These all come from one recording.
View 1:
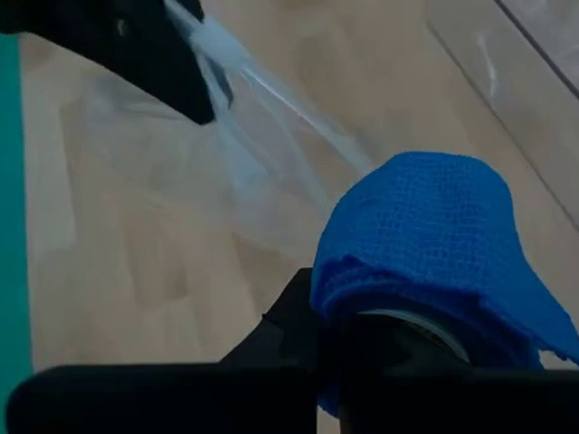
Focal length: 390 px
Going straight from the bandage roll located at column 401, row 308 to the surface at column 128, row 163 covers 29.3 cm.
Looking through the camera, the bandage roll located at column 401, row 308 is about 7.7 cm away.
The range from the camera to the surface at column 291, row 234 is 26.9 cm.
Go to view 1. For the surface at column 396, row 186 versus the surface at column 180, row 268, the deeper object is the surface at column 180, row 268.
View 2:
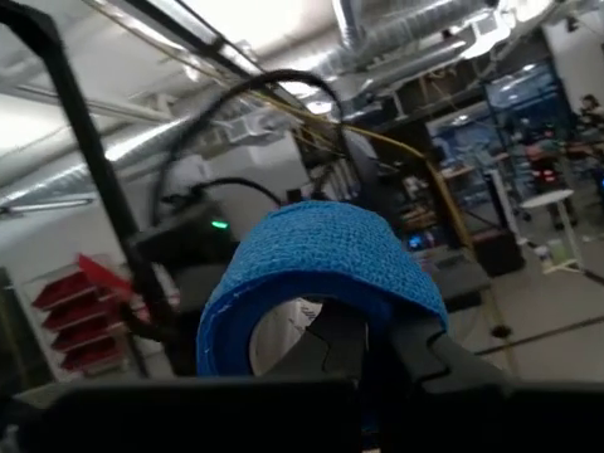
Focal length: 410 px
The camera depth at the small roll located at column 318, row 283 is 8.7 cm.
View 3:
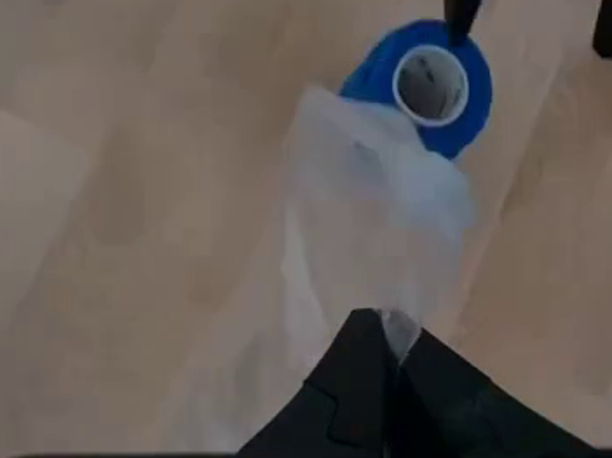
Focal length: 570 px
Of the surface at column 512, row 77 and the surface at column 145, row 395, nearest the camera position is the surface at column 145, row 395.
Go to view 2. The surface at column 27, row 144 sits 422.8 cm from the camera.
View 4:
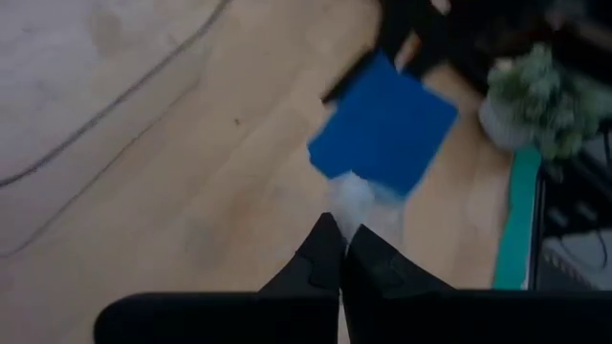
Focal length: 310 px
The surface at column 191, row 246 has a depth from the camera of 23.9 cm.
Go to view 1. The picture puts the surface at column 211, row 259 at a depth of 27.8 cm.
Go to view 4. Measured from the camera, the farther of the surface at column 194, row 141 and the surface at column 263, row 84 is the surface at column 263, row 84.
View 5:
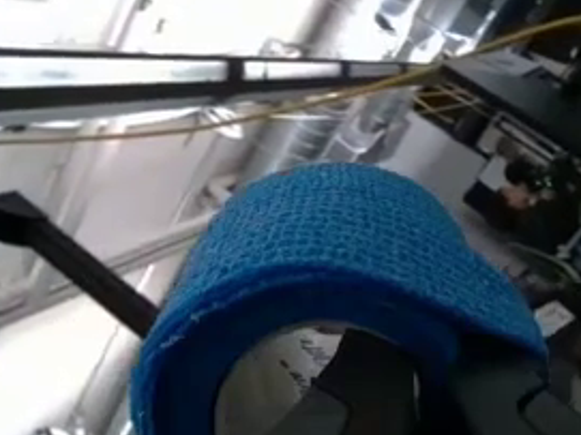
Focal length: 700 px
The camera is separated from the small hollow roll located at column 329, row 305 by 8.8 cm.
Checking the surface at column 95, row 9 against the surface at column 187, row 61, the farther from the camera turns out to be the surface at column 95, row 9.
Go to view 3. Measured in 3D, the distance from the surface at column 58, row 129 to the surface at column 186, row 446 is 14.6 cm.
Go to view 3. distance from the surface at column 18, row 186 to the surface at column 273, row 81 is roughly 11.9 cm
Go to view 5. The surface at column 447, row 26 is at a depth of 510.1 cm.
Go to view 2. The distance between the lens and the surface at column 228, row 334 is 9.2 cm.
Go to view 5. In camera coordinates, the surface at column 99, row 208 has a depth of 381.8 cm.
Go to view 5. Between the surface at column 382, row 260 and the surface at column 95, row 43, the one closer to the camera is the surface at column 382, row 260.
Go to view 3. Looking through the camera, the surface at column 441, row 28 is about 22.3 cm away.
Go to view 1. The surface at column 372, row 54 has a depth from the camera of 29.2 cm.
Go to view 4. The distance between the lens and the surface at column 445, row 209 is 37.6 cm.
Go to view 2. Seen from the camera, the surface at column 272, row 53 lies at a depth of 427.7 cm.
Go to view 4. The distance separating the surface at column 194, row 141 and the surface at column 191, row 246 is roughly 9.0 cm.
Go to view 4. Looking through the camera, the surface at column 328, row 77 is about 37.4 cm away.
